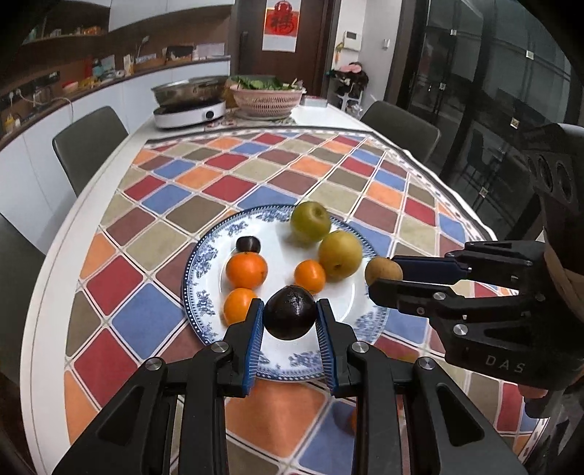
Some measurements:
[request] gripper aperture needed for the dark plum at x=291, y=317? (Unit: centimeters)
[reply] roughly 2.9 centimeters
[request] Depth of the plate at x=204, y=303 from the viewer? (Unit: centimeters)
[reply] The camera is 19.7 centimeters from the plate at x=204, y=303.
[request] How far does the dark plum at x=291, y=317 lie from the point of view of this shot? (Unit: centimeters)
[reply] Looks like 10.1 centimeters.
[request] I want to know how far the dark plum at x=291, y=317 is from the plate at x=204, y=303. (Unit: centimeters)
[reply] Just about 12.7 centimeters.
